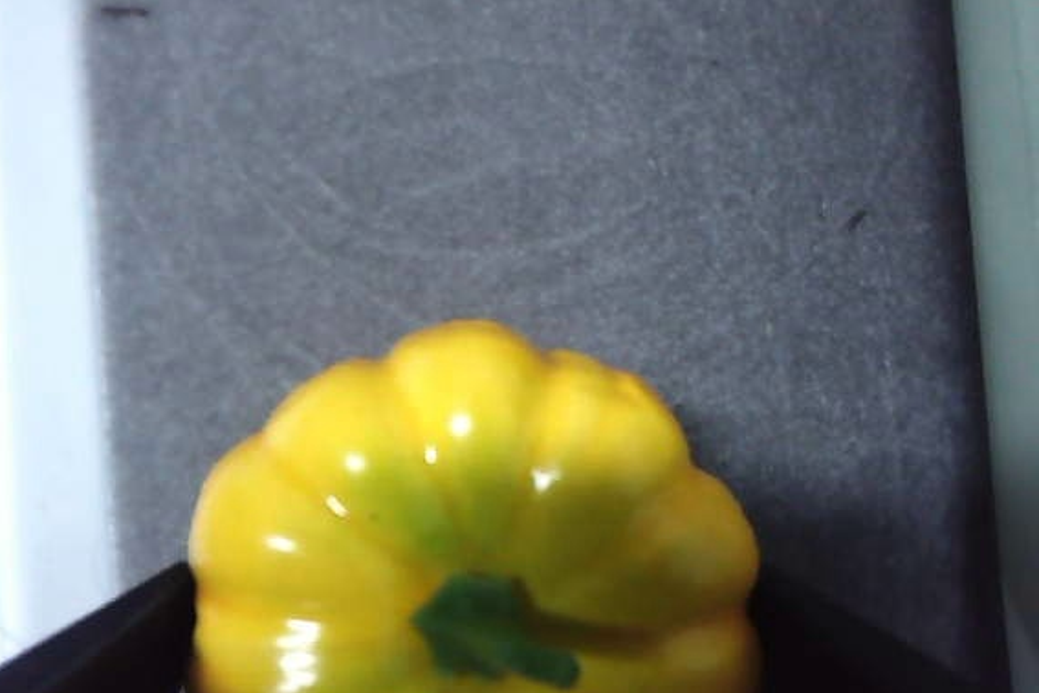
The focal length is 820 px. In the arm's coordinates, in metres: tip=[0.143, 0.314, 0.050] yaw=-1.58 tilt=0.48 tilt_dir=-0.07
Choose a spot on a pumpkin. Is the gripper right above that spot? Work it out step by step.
Pumpkin: pixel (471, 578)
Going straight down, the gripper lands at: (473, 588)
Error right in the picture ~ -0.001 m
Error up in the picture ~ 0.005 m
Picture right, in the arm's axes = (cos(yaw), sin(yaw)) = (cos(-1.58), sin(-1.58)) = (-0.009, -1.000)
Picture up, in the arm's axes = (-sin(yaw), cos(yaw)) = (1.000, -0.009)
Move = error right * picture right + error up * picture up = -0.001 * (-0.009, -1.000) + 0.005 * (1.000, -0.009) = (0.005, 0.001) m
New position = tip + move = (0.143, 0.314) + (0.005, 0.001) = (0.148, 0.315) m
Distance to move = sqrt(0.005**2 + 0.001**2) = 0.005 m
Lined up (within 0.02 m)? 0.005 < 0.02, so yes
